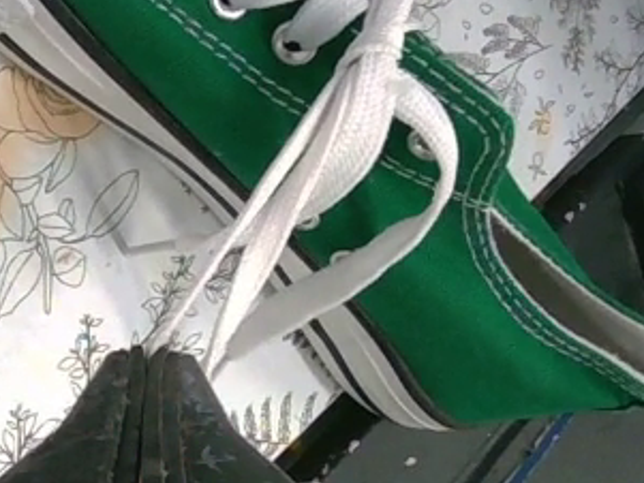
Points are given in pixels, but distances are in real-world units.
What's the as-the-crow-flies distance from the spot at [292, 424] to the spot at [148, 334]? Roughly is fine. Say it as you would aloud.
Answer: Six centimetres.
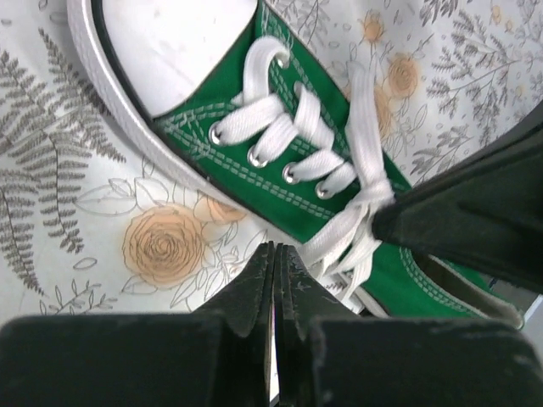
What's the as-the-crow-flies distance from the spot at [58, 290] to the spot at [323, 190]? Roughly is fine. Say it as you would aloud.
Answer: Twelve centimetres.
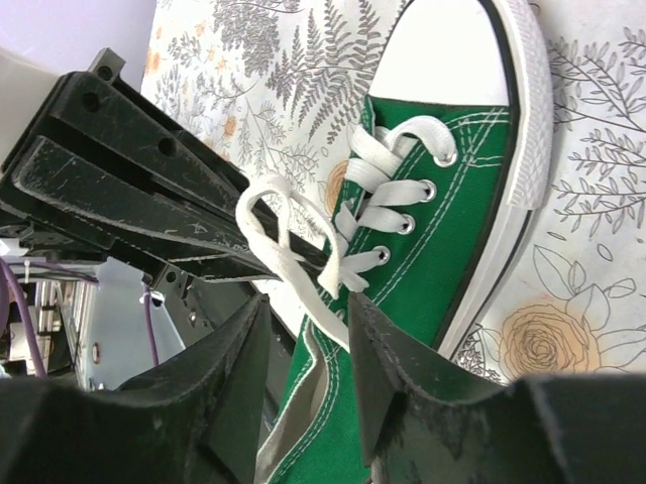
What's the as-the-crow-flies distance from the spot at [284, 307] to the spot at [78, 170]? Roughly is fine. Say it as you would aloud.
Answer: Nineteen centimetres.
